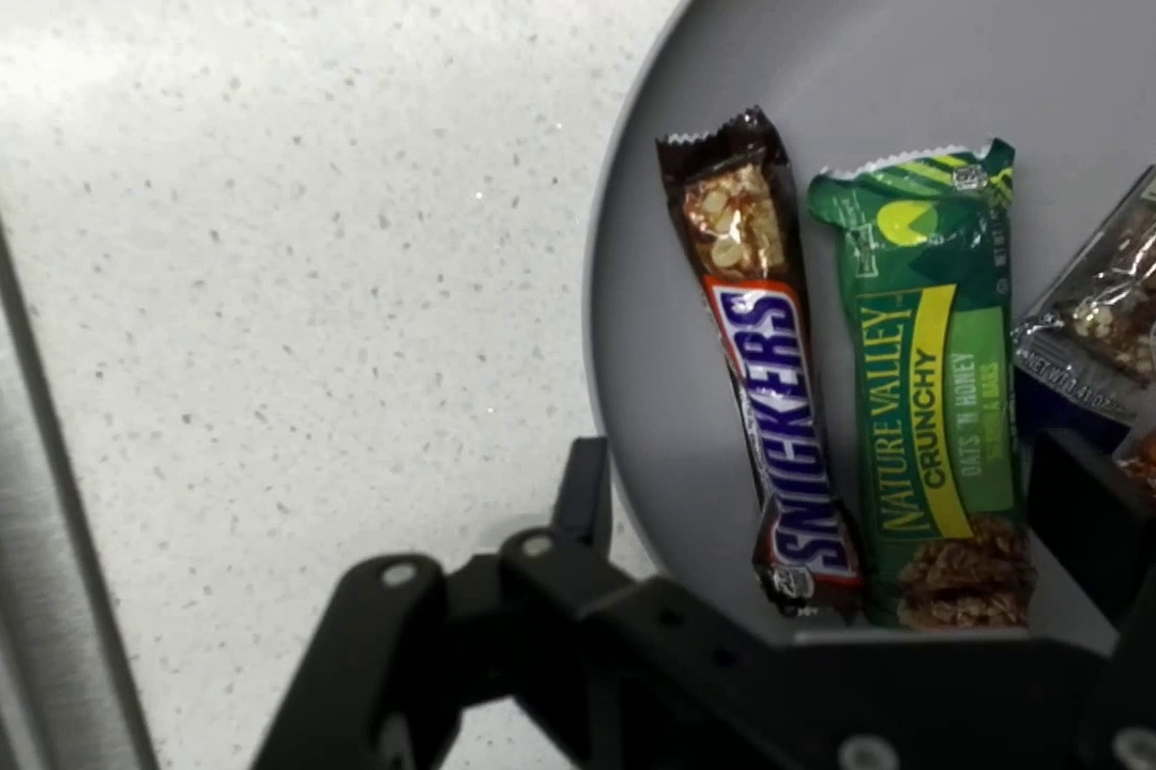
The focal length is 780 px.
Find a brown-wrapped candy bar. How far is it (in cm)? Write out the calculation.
Location: (726, 167)
Edges: (716, 131), (824, 606)
Size in the image = √((824 - 716)² + (606 - 131)²) = 487 px
True size ≈ 12.7 cm
Distance from the camera = focal length × true size / size in the image = 780 × 12.7 / 487 = 20.3 cm
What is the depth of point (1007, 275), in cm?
19.2
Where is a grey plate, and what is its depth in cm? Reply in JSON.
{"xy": [878, 76], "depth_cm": 20.9}
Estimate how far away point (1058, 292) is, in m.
0.211
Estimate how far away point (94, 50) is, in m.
0.212
